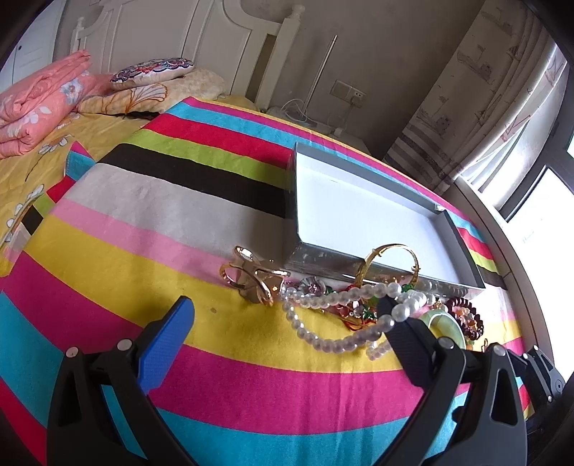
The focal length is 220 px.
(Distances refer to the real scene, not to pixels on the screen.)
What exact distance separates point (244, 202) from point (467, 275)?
0.328m

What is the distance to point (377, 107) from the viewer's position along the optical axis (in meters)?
0.932

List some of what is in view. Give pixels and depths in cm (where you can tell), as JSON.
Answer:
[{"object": "striped blanket", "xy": [179, 222], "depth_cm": 16.4}, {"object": "white pearl necklace", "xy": [341, 323]}, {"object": "box", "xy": [359, 262], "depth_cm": 15.8}, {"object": "gold ring clasp", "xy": [251, 276]}]

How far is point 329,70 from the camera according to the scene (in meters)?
0.829

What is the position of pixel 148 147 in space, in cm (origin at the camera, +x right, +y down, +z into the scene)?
(-16.5, -10.6, 21.3)

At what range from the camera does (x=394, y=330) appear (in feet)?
0.291

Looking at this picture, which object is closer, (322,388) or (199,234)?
(322,388)

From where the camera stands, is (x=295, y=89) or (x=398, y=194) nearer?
(x=398, y=194)

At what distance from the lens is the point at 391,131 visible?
1012mm

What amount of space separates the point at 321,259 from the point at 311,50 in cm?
108.0

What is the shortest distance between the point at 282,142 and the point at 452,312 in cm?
33.3

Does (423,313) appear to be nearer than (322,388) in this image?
No

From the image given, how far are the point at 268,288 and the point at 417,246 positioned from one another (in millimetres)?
227

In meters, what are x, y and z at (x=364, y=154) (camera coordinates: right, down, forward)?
(0.166, -0.172, 0.424)

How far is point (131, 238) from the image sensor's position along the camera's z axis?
138mm

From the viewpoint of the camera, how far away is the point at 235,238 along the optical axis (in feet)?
0.568

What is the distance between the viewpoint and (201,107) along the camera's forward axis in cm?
33.5

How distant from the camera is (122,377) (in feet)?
0.151
